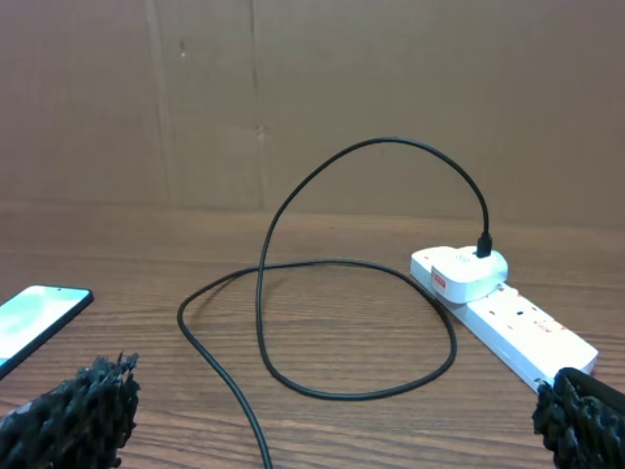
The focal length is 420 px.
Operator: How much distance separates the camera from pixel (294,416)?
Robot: About 0.310 metres
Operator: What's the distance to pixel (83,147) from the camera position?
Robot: About 0.664 metres
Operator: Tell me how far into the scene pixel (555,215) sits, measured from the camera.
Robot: About 0.586 metres
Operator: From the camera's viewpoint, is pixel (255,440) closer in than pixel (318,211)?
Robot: Yes
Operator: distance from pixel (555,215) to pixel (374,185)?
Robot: About 0.267 metres
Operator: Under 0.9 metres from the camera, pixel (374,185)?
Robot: Yes
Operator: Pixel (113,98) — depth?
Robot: About 0.624 metres
